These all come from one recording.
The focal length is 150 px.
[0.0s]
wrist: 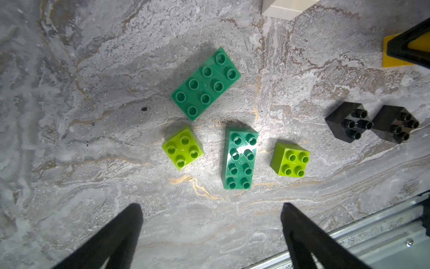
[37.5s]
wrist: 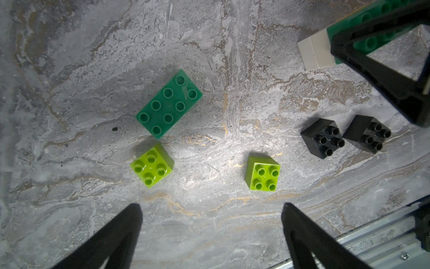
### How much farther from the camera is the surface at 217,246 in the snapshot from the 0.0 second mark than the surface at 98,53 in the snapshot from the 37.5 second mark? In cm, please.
5.9 centimeters

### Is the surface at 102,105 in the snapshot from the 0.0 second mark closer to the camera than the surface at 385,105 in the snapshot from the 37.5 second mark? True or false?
true

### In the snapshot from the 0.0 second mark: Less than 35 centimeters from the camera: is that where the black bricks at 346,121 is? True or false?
true

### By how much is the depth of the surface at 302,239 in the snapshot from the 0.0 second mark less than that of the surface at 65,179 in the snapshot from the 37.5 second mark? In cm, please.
9.0 centimeters

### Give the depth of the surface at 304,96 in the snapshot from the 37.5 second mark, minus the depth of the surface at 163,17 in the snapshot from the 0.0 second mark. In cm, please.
4.3 centimeters

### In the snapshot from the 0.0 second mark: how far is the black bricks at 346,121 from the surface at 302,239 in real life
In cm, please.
14.5 centimeters

